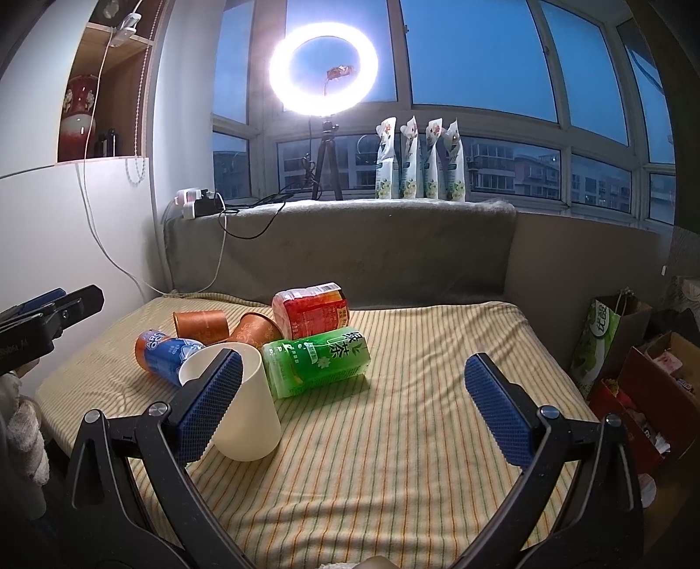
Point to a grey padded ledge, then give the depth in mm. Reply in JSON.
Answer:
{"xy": [350, 250], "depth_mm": 529}

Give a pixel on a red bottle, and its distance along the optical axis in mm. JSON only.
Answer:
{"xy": [313, 311], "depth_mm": 365}

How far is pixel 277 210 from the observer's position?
52.8 centimetres

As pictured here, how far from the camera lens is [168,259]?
609 mm

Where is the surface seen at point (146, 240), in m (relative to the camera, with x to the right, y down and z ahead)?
(-0.558, -0.101, 0.576)

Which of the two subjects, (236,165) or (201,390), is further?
(236,165)

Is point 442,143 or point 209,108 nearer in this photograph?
point 442,143

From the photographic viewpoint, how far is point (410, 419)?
0.785 ft

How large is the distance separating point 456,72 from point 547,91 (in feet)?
1.805

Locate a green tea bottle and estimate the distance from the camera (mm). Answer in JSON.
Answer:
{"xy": [317, 363], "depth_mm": 277}

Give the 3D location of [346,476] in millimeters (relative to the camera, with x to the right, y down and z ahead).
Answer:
(-4, 167, 180)

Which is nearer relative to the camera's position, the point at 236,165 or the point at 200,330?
the point at 200,330

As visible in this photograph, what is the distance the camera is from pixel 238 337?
0.306m

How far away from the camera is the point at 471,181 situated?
117.2 centimetres

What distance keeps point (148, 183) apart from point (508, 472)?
0.907 meters

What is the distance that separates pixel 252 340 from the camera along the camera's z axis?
1.011ft

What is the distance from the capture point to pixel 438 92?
3.421 ft

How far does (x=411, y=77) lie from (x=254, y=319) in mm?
1319

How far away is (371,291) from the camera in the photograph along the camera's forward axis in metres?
0.546

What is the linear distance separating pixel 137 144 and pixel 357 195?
3.295 feet
